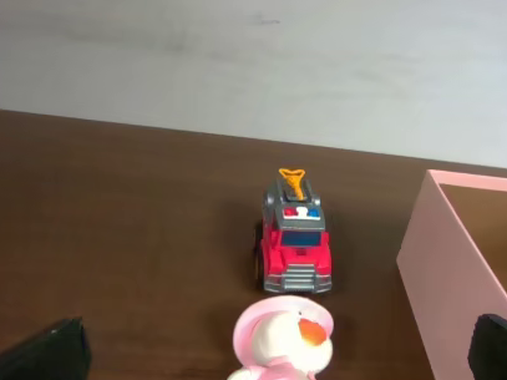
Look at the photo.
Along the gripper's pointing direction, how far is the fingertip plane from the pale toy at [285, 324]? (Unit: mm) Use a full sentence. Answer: The approach depth from the fingertips to the pale toy is about 120mm.
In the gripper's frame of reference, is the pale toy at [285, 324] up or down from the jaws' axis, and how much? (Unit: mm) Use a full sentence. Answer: The gripper's vertical error to the pale toy at [285, 324], expressed in its own frame, is 111mm down.
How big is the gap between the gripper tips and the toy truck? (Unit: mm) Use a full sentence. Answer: The distance separating the toy truck from the fingertips is 218mm.
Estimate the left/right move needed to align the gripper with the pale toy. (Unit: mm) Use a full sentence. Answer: Relative to the jaws, the side-to-side position of the pale toy is 3mm to the right.
